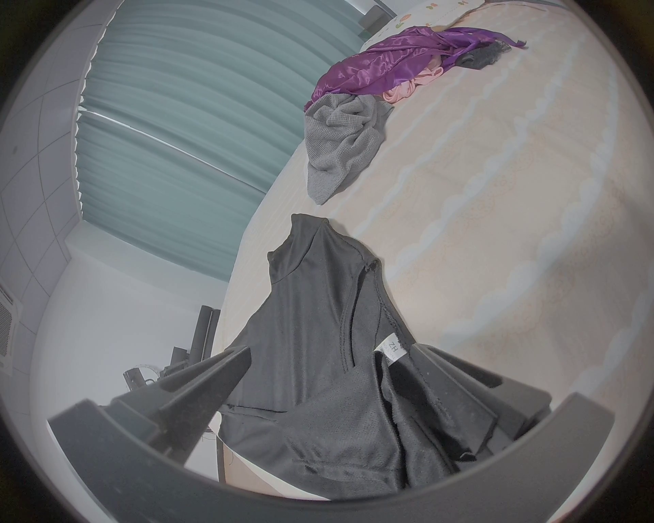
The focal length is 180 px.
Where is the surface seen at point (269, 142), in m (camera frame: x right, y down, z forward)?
(-0.479, -0.976, 1.240)

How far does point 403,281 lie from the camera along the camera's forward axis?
0.148 meters

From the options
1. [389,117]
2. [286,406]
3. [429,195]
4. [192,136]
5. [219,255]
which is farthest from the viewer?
[219,255]

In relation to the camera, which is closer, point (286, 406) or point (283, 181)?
point (286, 406)

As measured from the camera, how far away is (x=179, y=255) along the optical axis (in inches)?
73.64

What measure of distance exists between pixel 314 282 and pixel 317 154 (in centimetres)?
22.0

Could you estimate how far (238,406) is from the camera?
29.6 cm

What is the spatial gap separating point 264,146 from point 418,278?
1597 mm

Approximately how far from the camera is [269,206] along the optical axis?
82.6 centimetres

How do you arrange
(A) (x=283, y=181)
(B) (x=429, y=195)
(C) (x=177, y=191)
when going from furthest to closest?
(C) (x=177, y=191) > (A) (x=283, y=181) > (B) (x=429, y=195)

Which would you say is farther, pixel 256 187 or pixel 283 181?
pixel 256 187

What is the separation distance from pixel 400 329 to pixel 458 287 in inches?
2.19

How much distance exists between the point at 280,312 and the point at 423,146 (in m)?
0.325

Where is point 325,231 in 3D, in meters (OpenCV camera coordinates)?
(-0.002, -0.043, 0.245)

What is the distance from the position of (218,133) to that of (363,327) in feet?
5.667

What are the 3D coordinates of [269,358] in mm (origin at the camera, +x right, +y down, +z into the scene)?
(-99, 165, 268)

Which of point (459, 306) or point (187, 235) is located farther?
point (187, 235)

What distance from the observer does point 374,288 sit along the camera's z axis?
0.163 meters

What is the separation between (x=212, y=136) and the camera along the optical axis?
1.101 m

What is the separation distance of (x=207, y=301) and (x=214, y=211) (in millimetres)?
1197

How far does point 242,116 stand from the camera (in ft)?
3.435

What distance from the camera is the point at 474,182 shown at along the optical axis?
0.115 m

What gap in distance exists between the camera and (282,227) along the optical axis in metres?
0.480
